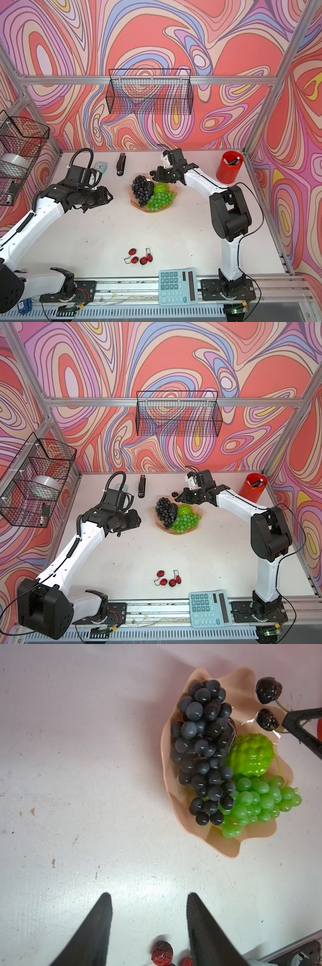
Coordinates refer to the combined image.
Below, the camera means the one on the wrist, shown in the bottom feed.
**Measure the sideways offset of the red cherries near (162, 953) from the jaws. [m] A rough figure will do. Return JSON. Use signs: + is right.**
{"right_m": 0.02}

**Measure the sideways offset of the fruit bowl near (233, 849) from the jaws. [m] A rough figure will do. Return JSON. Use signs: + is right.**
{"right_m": 0.13}

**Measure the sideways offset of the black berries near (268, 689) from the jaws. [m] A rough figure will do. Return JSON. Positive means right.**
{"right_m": 0.14}

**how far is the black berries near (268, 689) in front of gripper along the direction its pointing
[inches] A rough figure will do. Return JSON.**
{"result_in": 7}

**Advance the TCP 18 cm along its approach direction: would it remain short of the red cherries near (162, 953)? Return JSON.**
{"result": false}

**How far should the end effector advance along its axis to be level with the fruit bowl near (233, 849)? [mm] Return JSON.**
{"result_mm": 144}

